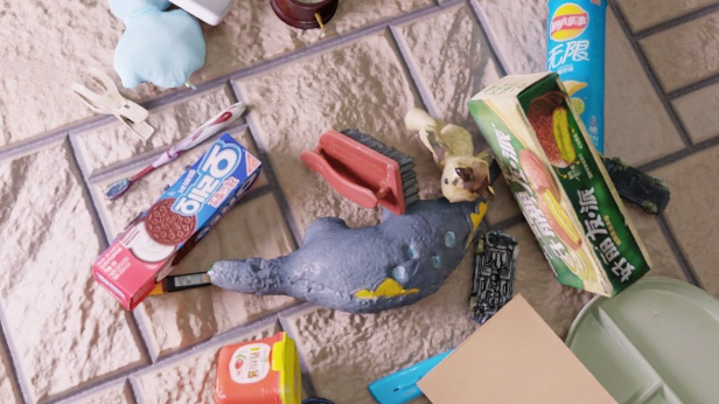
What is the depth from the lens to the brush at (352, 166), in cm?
115.5
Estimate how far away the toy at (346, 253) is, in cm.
113.9
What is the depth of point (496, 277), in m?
1.16
